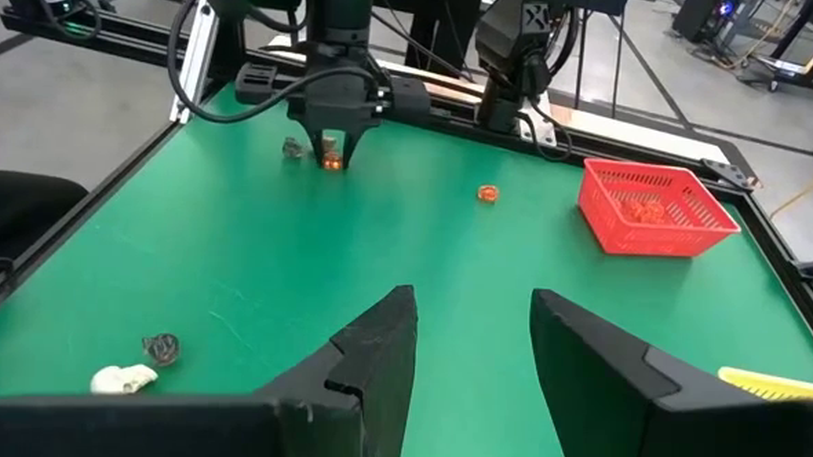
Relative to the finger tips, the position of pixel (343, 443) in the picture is lower.
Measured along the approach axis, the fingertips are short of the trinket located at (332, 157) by 39.8 centimetres.
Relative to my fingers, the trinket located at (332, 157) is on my left.
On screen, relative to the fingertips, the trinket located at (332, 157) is higher.
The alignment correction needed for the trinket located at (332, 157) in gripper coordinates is 12.4 centimetres left and 4.3 centimetres down.
